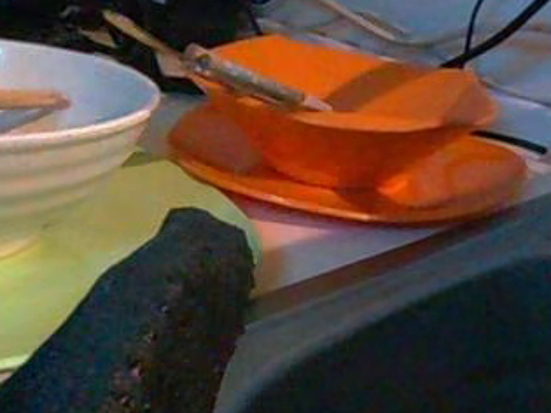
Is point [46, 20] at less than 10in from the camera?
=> no
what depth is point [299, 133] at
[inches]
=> The camera is 14.0in from point [299, 133].
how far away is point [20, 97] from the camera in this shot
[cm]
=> About 31.9cm from the camera.
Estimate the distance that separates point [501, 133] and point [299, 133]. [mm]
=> 238mm or so.
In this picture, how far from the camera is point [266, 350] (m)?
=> Looks like 0.258m.
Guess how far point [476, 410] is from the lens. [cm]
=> The depth is 35.9cm.
